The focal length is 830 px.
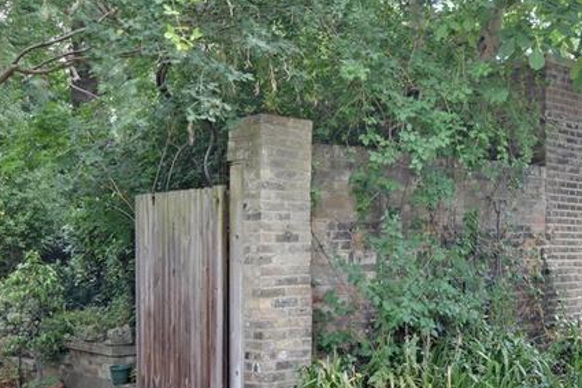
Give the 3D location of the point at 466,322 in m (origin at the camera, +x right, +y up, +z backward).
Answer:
(1.50, -1.10, -6.93)

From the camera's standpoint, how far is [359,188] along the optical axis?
6683 millimetres

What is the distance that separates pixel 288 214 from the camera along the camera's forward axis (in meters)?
6.15

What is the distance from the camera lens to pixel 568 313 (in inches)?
330

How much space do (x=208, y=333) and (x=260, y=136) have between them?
5.14 feet

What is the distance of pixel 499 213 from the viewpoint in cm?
772

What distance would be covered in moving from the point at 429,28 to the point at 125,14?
8.09 ft

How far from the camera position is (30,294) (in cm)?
944

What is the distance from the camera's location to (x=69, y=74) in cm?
740

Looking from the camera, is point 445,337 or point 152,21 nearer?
point 152,21

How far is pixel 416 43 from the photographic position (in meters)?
6.79

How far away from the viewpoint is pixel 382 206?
686 centimetres

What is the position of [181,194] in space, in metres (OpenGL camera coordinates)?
(-0.86, -0.01, -6.76)

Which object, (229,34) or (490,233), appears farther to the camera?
(490,233)

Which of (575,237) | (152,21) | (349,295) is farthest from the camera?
(575,237)

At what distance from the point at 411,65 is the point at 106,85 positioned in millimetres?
2311

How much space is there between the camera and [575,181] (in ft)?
28.5

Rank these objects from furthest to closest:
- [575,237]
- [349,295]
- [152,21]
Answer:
[575,237] → [349,295] → [152,21]

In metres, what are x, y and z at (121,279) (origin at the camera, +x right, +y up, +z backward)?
(-1.78, -0.91, -8.96)

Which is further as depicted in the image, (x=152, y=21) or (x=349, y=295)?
(x=349, y=295)

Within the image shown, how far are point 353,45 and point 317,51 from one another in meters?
0.29

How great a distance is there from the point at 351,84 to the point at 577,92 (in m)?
3.23

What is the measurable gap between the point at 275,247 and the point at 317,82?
4.52ft
